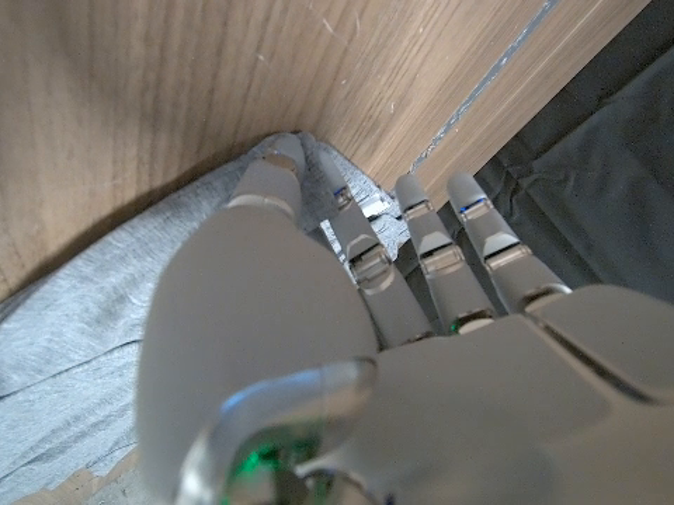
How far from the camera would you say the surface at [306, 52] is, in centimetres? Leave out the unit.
12.0

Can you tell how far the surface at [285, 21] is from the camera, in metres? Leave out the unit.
0.106

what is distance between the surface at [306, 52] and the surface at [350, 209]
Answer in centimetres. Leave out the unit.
5.7

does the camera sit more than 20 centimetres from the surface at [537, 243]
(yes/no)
Yes.

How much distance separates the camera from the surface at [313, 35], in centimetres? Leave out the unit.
11.7

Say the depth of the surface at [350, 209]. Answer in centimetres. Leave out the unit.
13.4

